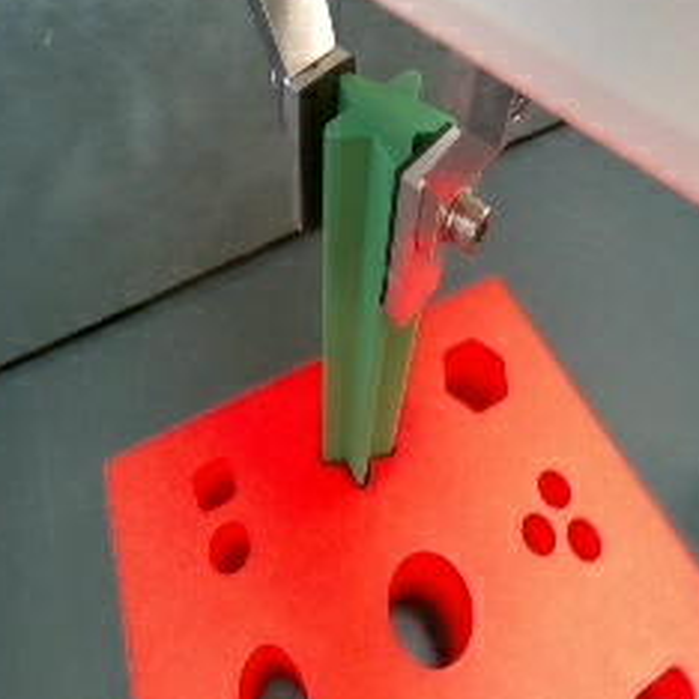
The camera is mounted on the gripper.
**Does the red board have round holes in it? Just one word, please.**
Yes

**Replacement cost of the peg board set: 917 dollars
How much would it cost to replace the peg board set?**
Replacing the peg board set would cost 917 dollars.

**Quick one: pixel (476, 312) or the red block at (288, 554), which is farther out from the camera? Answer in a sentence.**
Comparing the red block at (288, 554) with pixel (476, 312), the object at greater depth is pixel (476, 312).

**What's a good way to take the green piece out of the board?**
Grip its sides and lift straight up.

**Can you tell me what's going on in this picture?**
A metal gripper is holding a green star-shaped peg upright in a matching hole in a red board that has several other holes.

